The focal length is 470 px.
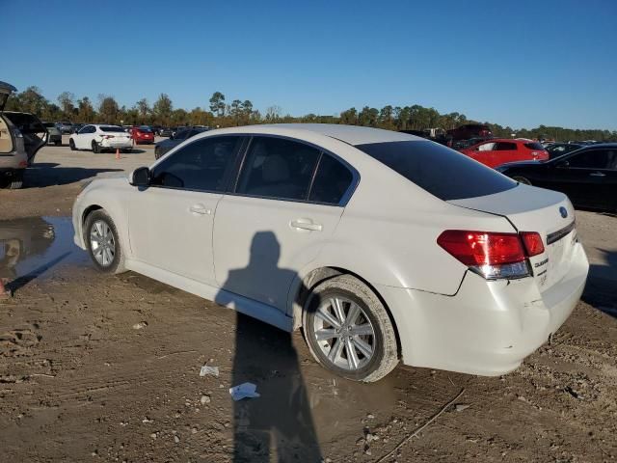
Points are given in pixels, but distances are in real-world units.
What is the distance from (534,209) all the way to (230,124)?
5335 centimetres

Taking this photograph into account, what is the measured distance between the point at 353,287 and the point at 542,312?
1.09 metres

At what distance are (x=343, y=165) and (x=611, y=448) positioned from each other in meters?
2.25

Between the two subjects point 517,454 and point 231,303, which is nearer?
point 517,454

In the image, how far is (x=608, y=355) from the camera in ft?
11.9

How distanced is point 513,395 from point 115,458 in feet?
7.93

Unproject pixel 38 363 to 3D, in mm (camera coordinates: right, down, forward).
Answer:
(-1918, 933, 3359)

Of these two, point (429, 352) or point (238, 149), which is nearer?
point (429, 352)

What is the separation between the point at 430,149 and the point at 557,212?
1.07m

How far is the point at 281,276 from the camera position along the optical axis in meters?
3.38

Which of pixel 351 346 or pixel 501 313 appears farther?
pixel 351 346

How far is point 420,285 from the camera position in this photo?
2.72 metres

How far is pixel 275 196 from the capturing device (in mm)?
3504

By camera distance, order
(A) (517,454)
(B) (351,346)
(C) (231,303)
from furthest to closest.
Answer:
1. (C) (231,303)
2. (B) (351,346)
3. (A) (517,454)

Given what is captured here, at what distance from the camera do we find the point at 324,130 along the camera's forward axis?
367cm

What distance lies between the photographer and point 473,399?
3.05 m

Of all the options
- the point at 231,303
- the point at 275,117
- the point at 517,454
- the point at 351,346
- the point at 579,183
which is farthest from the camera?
the point at 275,117

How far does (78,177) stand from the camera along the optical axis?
14109 mm

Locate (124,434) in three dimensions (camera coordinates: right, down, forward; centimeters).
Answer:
(-102, 112, 262)

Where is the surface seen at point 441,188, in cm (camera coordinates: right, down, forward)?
(85, -28, 304)

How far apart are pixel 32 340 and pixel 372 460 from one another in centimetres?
280

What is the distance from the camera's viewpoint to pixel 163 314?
4219mm

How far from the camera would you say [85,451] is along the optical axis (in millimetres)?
2484
